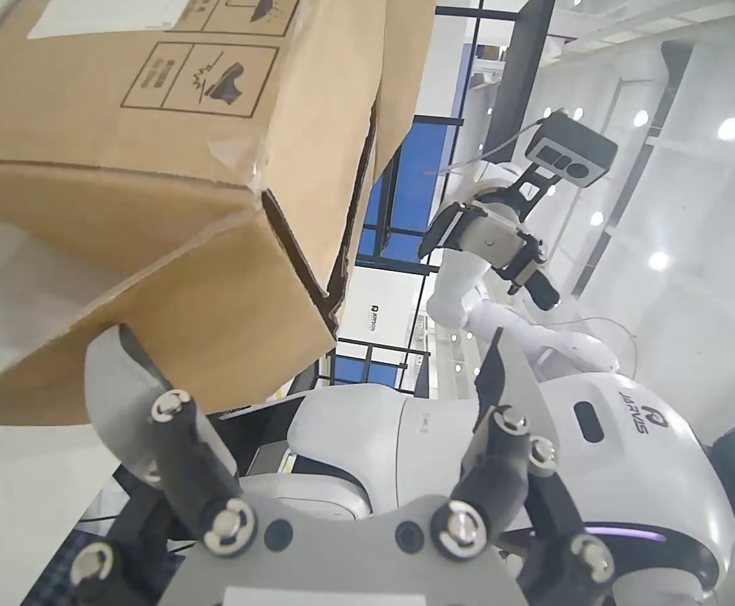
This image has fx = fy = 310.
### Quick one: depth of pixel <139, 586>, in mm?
Roughly 58 millimetres.

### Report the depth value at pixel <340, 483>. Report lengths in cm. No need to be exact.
The depth is 47 centimetres.

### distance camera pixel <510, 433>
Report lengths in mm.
Around 77 millimetres.

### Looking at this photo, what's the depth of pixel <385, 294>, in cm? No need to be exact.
Estimated at 373 centimetres.

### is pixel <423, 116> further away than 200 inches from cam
Nope

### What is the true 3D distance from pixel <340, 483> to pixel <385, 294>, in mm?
3286 millimetres or so.

